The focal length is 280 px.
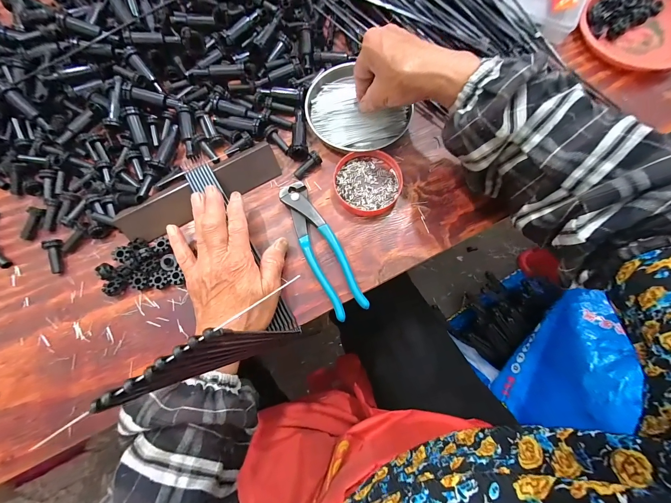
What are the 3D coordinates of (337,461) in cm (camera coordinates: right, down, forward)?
(0.3, 30.4, 41.0)

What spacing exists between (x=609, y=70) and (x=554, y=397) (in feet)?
2.342

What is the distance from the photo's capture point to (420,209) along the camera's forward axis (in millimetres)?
340

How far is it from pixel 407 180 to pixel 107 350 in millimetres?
388

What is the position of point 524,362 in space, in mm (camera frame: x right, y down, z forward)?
(524, 309, 787)

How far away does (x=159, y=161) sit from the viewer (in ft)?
1.101

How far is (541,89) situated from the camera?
21.9 centimetres

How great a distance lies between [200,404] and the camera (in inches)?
8.61

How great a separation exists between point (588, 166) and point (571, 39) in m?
0.339

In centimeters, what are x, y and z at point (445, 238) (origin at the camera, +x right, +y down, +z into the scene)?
(12.8, -1.5, 33.0)

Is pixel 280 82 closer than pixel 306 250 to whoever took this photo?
No

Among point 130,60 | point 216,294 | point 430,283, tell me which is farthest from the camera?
point 430,283

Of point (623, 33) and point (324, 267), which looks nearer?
point (324, 267)

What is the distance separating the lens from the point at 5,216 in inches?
13.69

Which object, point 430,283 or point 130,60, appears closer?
point 130,60

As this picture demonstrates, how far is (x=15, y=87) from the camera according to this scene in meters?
0.349

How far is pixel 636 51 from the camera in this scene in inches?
15.68

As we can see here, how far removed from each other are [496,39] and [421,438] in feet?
1.743

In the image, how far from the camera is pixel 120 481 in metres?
0.209

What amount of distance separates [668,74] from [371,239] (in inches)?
18.78

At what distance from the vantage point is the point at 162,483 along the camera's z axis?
207 millimetres

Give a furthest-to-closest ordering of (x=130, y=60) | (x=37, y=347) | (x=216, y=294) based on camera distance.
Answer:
1. (x=130, y=60)
2. (x=37, y=347)
3. (x=216, y=294)
